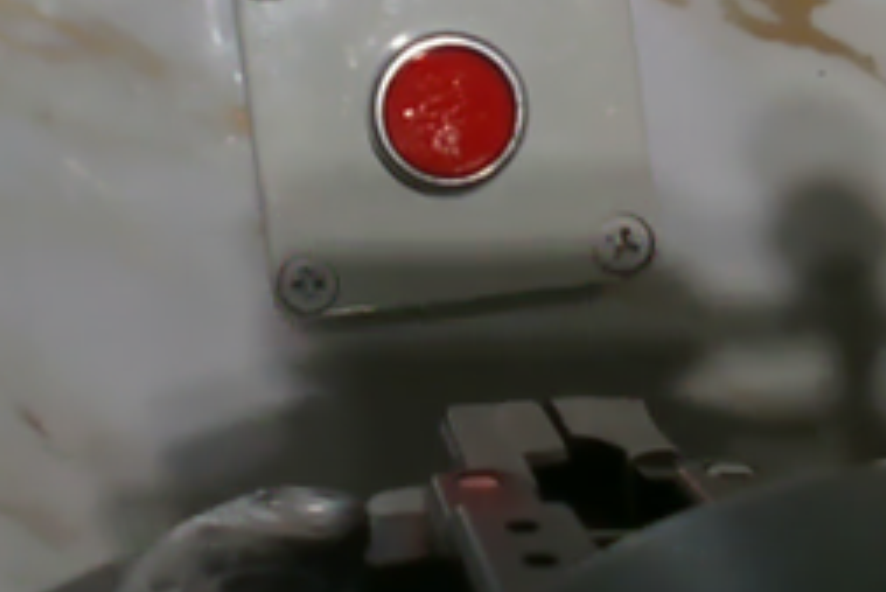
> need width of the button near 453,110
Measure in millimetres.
Roughly 26 mm.
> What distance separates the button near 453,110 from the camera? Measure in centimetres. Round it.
Roughly 29 cm.
